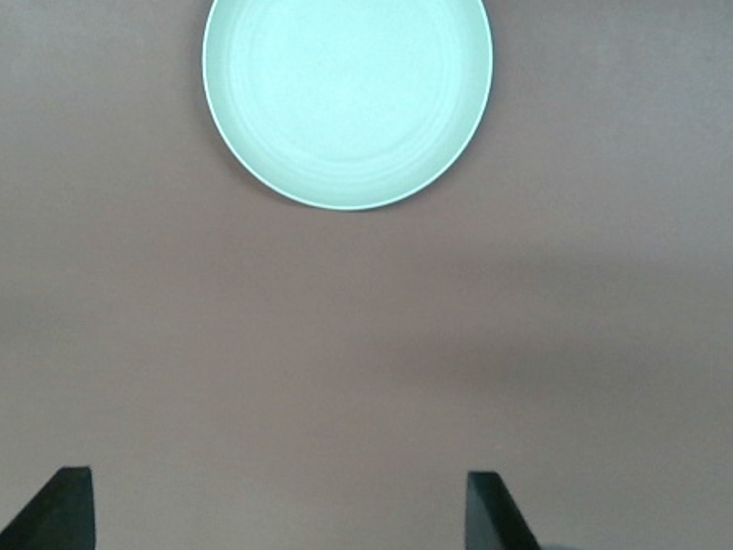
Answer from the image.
fingertips to the green plate at pixel (347,38) along approach axis (cm) ... 37
the green plate at pixel (347,38) lateral side ... right
the green plate at pixel (347,38) above/below tool axis (wrist cam) (cm; positive means down) ... -19
